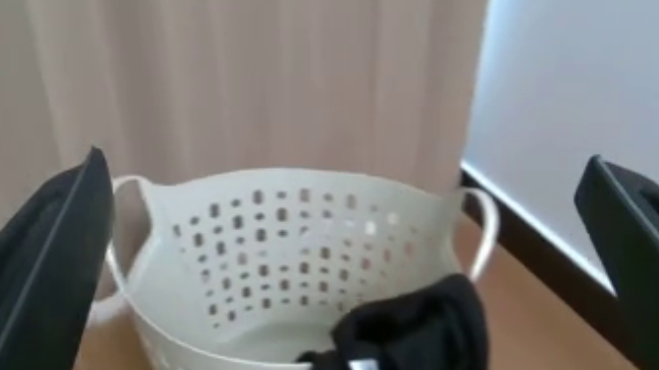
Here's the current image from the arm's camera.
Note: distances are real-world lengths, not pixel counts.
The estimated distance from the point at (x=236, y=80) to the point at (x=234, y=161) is 14.5 cm.
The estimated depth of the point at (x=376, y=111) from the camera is 118.1 cm.
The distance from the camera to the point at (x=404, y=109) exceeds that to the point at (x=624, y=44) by 27.7 cm.
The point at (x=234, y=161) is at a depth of 109.4 cm.
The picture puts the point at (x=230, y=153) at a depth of 108.1 cm.
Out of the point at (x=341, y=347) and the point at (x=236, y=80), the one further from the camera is the point at (x=236, y=80).
